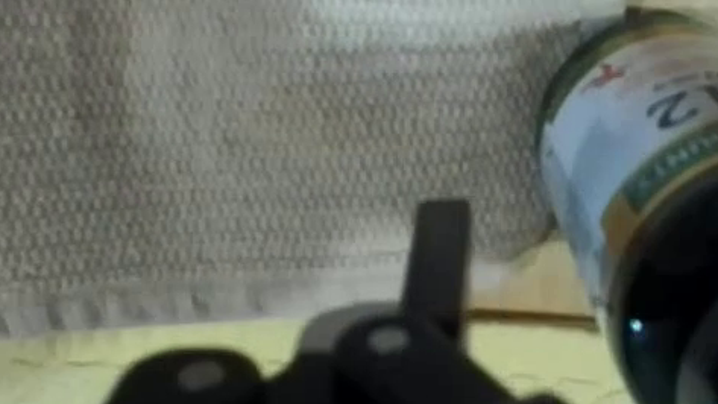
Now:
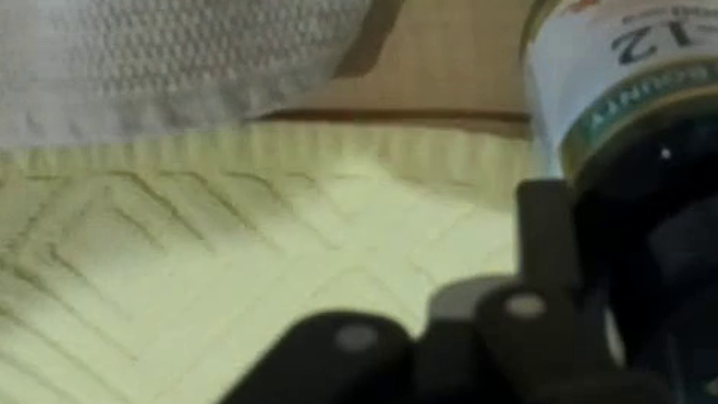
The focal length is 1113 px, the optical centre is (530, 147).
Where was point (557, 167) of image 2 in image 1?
moved
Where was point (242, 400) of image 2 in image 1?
on the gripper
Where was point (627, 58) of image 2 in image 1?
moved
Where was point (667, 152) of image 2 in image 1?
moved
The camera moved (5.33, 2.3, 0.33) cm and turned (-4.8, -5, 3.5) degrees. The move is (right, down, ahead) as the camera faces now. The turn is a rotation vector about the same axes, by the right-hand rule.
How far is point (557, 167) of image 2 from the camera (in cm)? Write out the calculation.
Same point in image 1: it moved, so can't triangulate
Depth by eye ≈ 18.7 cm
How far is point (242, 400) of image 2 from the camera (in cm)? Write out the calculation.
Same point in image 1: it moves with the camera, so can't triangulate
Depth by eye ≈ 10.7 cm
